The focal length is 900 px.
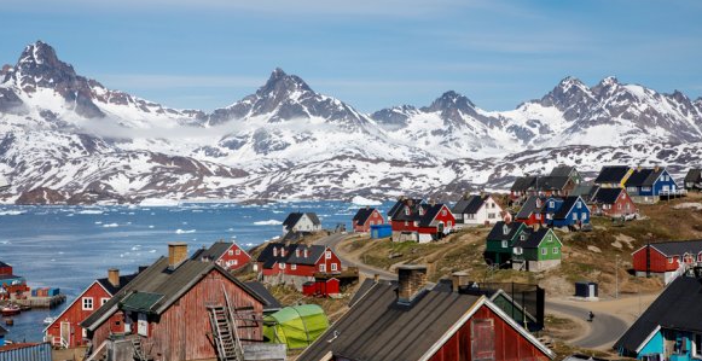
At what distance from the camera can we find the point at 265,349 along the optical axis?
156ft

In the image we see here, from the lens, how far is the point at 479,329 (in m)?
31.9

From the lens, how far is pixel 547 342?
5125cm

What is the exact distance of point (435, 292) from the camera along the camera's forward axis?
110 ft

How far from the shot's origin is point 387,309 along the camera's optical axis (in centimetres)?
3438

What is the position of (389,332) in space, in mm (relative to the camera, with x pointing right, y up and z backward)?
(1409, -5550, -32852)

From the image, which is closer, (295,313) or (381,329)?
(381,329)

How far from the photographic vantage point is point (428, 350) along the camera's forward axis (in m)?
30.7

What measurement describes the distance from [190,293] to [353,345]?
16.8m

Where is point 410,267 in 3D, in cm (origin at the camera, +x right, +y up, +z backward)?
(222, -326, -3372)

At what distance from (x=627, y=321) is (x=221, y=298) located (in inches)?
1315

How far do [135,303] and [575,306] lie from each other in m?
41.6

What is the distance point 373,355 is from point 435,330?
8.09 ft

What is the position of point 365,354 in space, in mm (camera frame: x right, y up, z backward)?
(524, -6283, -32543)

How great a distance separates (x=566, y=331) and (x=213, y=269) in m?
27.7

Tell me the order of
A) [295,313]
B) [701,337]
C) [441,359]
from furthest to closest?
[295,313], [701,337], [441,359]

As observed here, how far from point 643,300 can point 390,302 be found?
5086cm

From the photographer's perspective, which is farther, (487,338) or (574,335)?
(574,335)

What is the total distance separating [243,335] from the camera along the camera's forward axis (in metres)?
49.8

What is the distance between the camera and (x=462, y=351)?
3163 cm

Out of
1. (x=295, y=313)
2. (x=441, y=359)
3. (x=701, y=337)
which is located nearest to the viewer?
(x=441, y=359)

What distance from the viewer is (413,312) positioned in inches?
1306

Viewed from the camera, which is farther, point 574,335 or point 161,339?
point 574,335
